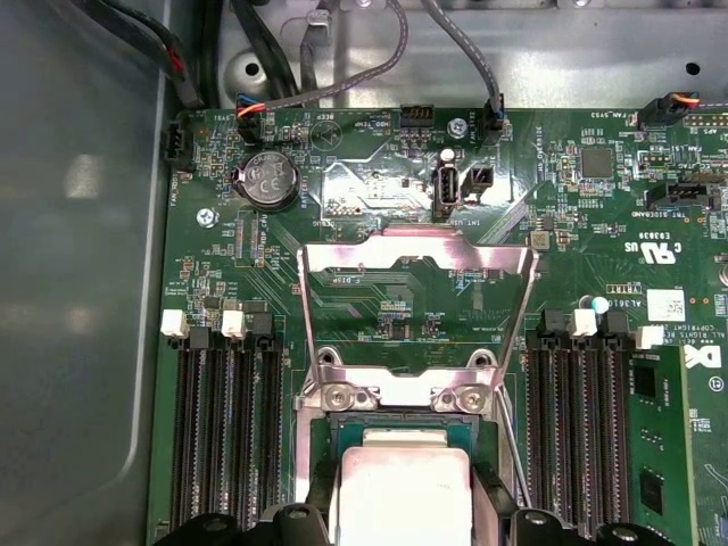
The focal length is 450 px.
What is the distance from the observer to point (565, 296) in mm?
163

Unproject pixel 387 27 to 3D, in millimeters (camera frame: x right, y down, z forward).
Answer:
(11, -108, 192)

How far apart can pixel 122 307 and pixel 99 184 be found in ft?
0.131

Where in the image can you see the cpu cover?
[416, 253]

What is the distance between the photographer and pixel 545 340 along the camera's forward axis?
0.492ft

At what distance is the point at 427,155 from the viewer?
171 millimetres

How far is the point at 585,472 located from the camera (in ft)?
0.502

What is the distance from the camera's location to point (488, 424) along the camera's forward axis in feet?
0.513

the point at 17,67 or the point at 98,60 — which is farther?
the point at 98,60

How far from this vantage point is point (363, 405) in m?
0.155

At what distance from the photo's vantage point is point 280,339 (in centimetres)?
16.3

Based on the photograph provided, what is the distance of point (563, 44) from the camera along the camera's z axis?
0.620ft

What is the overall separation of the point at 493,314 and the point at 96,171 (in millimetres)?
138

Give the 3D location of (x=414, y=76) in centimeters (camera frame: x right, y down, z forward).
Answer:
(2.2, -8.5, 18.8)

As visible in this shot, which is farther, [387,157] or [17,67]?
[387,157]

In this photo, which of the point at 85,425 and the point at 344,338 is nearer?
the point at 85,425

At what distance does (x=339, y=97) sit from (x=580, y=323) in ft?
0.420

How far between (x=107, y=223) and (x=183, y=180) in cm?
3.9
